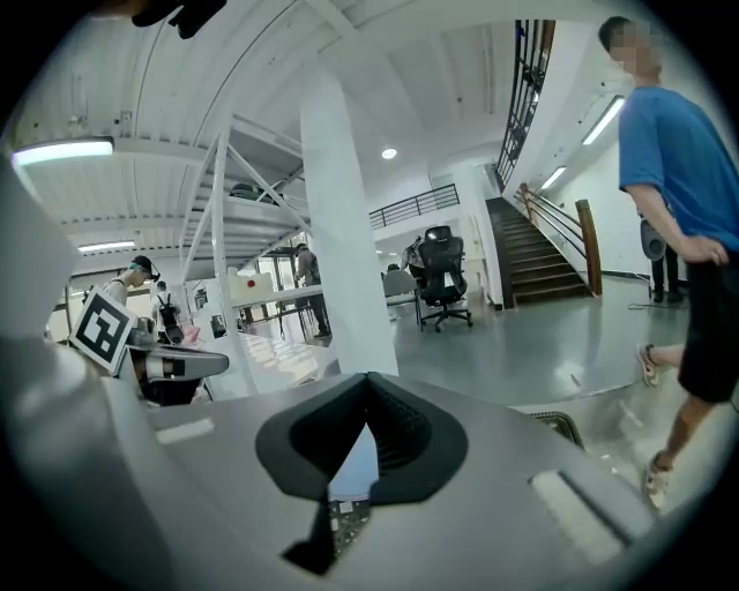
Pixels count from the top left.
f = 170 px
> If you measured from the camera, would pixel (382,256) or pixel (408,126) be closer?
Measured from the camera, the closer of pixel (382,256) and pixel (408,126) is pixel (408,126).
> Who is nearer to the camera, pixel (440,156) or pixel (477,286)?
Weighing pixel (440,156) against pixel (477,286) for camera distance, the nearer is pixel (477,286).
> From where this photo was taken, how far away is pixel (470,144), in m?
Relative to the camera, pixel (470,144) sits at a depth of 4.33 meters.
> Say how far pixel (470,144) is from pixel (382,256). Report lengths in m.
The direct distance between pixel (470,144) and pixel (382,256) works out to 5.12 meters.
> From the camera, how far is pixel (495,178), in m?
In camera coordinates, pixel (495,178) has a depth of 4.48 meters.
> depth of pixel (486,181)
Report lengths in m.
Pixel (486,181) lies at roughly 4.65 meters from the camera.
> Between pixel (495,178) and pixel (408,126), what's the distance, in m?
The distance separating pixel (495,178) and pixel (408,126) is roughly 3.30 meters.
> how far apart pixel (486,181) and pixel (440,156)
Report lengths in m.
The estimated distance from pixel (440,156) to pixel (486,181) is 1.82 meters.
